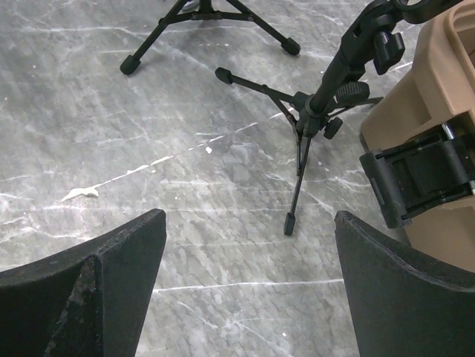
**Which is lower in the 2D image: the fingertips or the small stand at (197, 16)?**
the fingertips

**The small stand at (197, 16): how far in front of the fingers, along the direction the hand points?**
28.5 centimetres

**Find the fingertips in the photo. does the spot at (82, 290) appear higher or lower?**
lower

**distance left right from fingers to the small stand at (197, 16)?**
6.7 centimetres left

